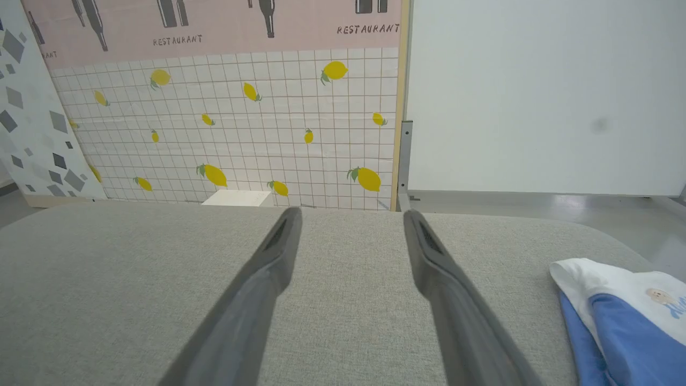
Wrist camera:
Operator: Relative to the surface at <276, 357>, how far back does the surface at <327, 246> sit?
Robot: It's 0.132m farther away.
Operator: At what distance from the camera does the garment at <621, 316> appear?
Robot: That's 0.197m.
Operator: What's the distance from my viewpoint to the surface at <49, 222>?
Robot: Estimated at 0.459m.
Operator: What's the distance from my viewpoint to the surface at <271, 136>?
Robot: About 0.928m from the camera.
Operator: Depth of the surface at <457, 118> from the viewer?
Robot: 0.965m or so.
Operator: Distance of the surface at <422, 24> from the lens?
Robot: I'd say 0.845m.
